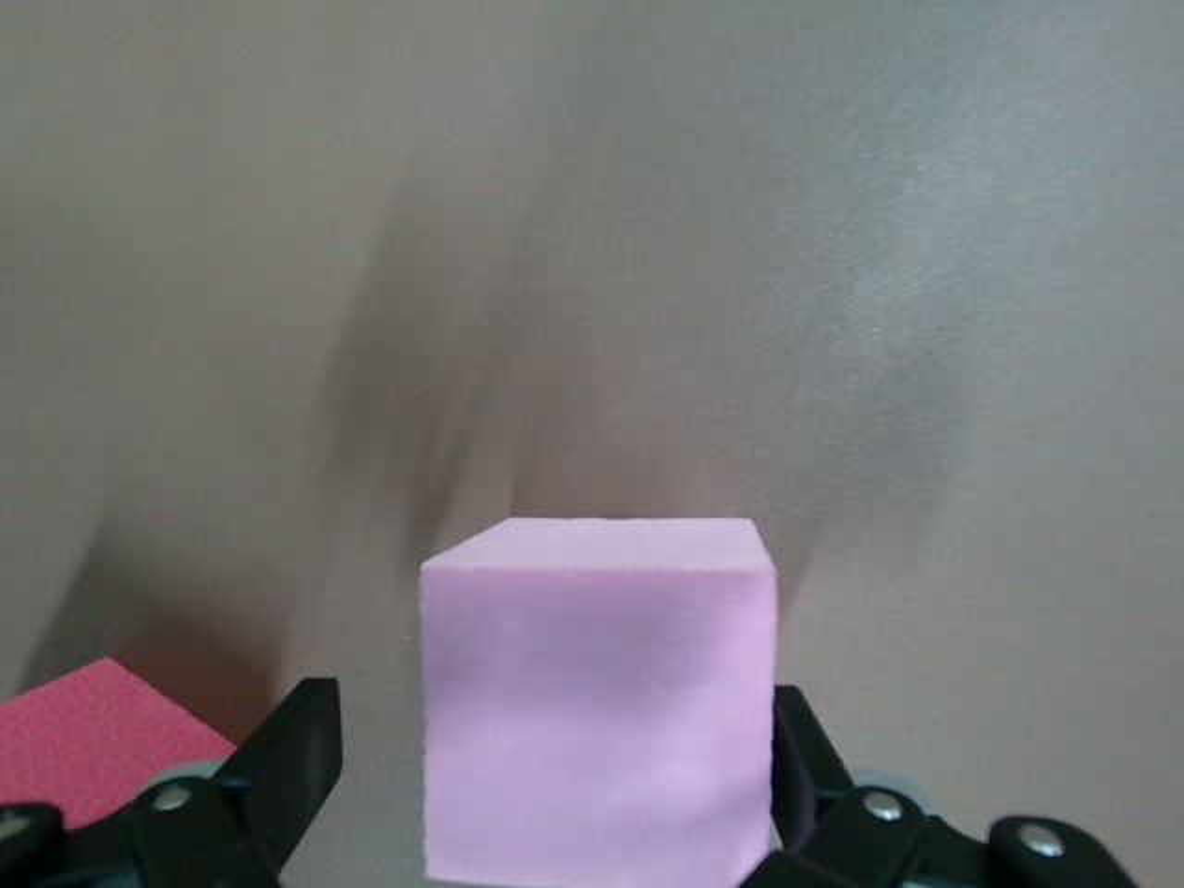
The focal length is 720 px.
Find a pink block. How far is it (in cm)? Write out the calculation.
Position in the image: (602, 652)
Opposite edges: (426, 703), (770, 703)
Size in pixels = 770 - 426 = 344 px
Real size ≈ 6.0 cm
Depth = focal length * real size / size in pixels = 720 * 6.0 / 344 = 12.6 cm
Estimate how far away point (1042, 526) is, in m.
0.171
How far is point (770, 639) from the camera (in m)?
0.121
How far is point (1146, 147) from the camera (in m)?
0.163
